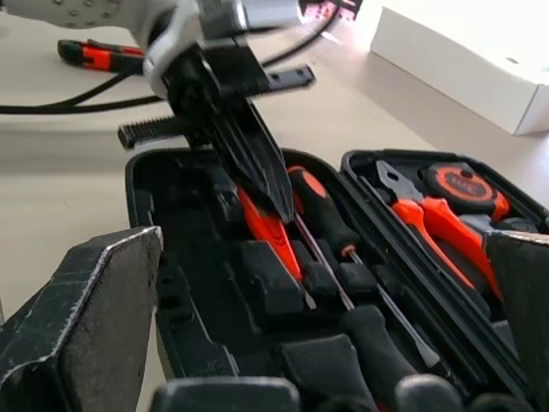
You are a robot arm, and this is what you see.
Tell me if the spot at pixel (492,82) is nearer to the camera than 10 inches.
nope

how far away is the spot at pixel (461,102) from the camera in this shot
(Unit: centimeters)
63.9 centimeters

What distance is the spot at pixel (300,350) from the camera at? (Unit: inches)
8.6 inches

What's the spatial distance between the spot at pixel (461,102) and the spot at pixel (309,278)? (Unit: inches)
18.1 inches

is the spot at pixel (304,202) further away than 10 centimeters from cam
yep

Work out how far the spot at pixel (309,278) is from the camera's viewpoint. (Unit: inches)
10.4 inches

